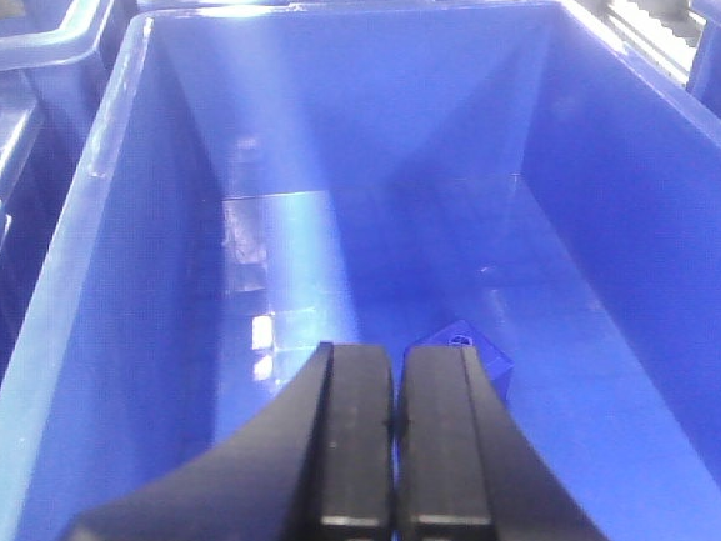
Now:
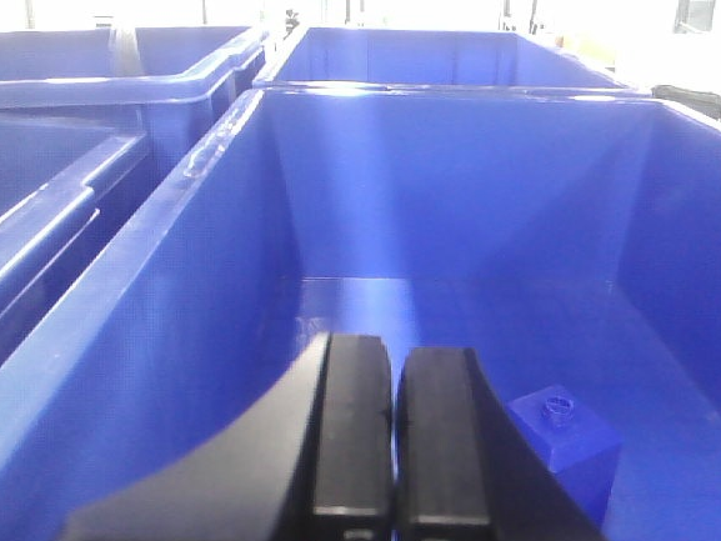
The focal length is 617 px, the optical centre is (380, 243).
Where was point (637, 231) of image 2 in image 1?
[538, 130]
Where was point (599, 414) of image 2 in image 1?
[501, 314]
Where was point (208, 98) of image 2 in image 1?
[95, 50]
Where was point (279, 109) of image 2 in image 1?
[173, 36]
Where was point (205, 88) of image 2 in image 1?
[90, 39]
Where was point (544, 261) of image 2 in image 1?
[454, 162]
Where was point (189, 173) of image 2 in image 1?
[95, 170]
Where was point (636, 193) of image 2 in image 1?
[537, 91]
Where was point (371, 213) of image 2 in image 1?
[284, 132]
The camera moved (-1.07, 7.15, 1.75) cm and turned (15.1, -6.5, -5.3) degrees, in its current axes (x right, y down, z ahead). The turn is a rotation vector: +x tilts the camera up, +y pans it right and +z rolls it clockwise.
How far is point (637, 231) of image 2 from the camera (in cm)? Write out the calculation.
Same point in image 1: (538, 130)
Lens distortion: small
Without the rotation = (538, 130) rotated by (-15.1, 6.5, 5.3) degrees = (616, 312)
Parallax in y = 312 - 231 = 81 px
Pixels from centre = 312 - 243 = 69 px
Depth = (focal length * move down - pixels from centre * move ahead) / parallax = (617 * 7.15 - 69 * 1.75) / 81 = (4411.55 - 120.75) / 81 = 4290.8 / 81 = 53.0 cm
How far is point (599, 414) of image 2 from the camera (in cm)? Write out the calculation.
Same point in image 1: (501, 314)
Lens distortion: small
Without the rotation = (501, 314) rotated by (-15.1, 6.5, 5.3) degrees = (572, 509)
Parallax in y = 509 - 414 = 95 px
Pixels from centre = 509 - 243 = 266 px
Depth = (focal length * move down - pixels from centre * move ahead) / parallax = (617 * 7.15 - 266 * 1.75) / 95 = (4411.55 - 465.5) / 95 = 3946.05 / 95 = 41.5 cm
